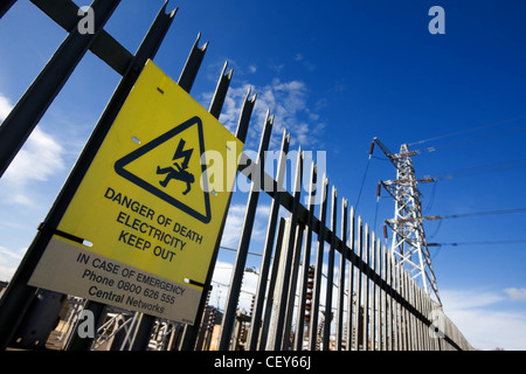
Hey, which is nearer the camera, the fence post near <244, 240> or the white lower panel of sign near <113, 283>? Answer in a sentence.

In the comparison between the fence post near <244, 240> and the white lower panel of sign near <113, 283>, the closer to the camera is the white lower panel of sign.

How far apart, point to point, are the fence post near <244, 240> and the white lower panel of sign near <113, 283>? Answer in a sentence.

As the crow flies, the fence post near <244, 240> to the white lower panel of sign near <113, 283> is 501 mm.

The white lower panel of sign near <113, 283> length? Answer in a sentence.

The true length of the white lower panel of sign near <113, 283>, not its pixel size, is 432 mm.

